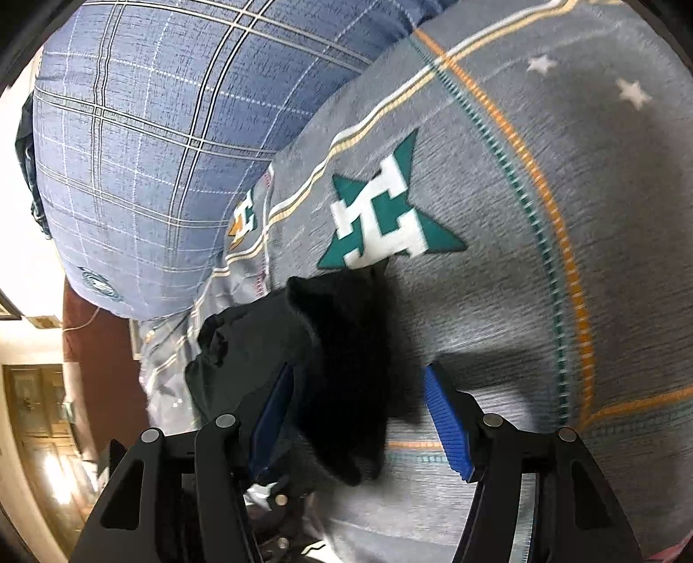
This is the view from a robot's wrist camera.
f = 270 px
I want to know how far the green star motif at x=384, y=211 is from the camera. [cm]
14.6 centimetres.
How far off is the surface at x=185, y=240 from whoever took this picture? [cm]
40.2 centimetres.
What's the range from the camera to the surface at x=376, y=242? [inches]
5.9 inches.
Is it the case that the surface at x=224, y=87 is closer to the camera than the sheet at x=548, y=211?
Nope.
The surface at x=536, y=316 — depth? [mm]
85 millimetres.
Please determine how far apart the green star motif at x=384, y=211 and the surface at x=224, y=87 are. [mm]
208 millimetres.
